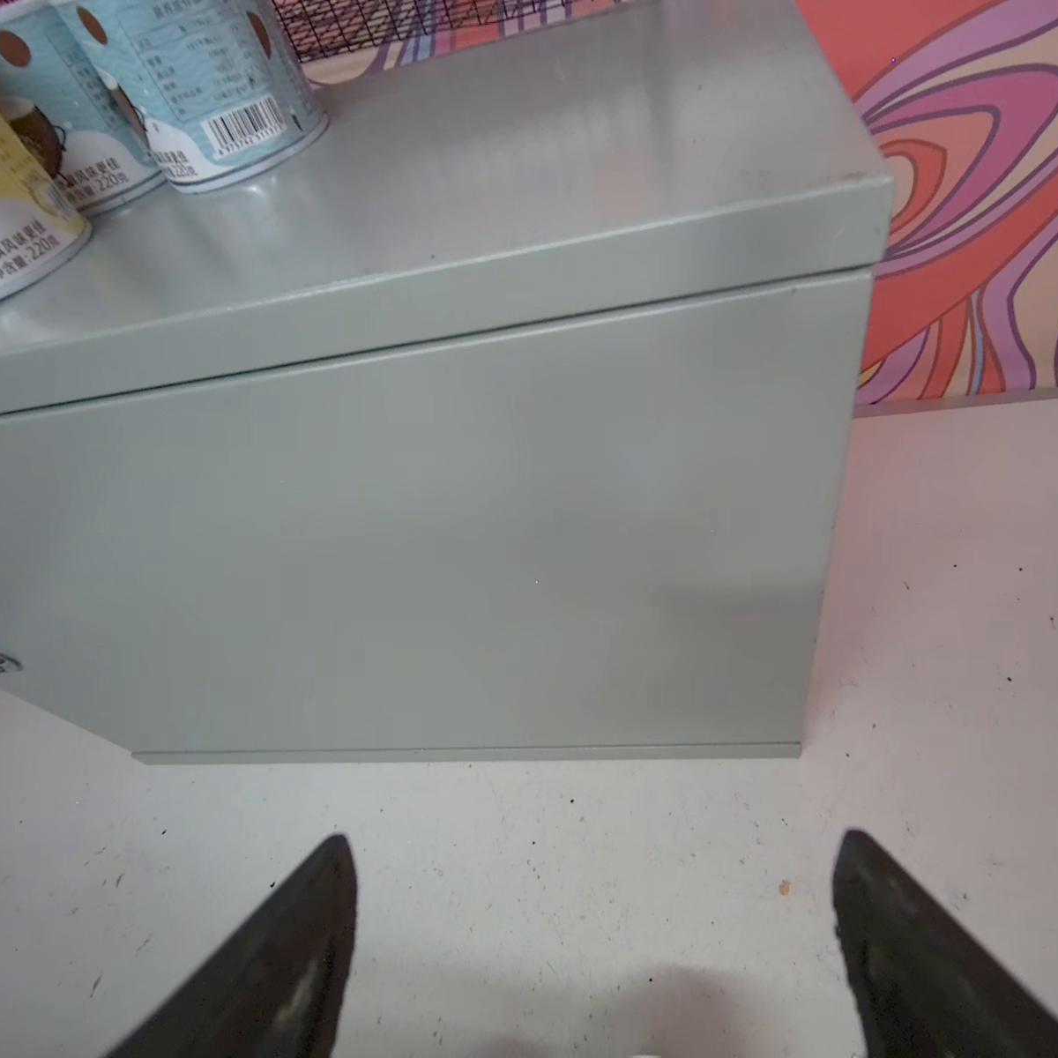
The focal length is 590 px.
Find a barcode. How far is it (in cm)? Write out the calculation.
Location: (251, 122)
Opposite edges: (210, 140), (282, 112)
Apparent size = sqrt((282 - 210)^2 + (140 - 112)^2) = 77 px
Actual size: about 3.0 cm
Distance from the camera = focal length * actual size / apparent size = 590 * 3.0 / 77 = 23.0 cm
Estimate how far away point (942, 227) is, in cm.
47.6
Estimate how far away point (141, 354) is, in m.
0.184
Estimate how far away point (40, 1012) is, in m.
0.405
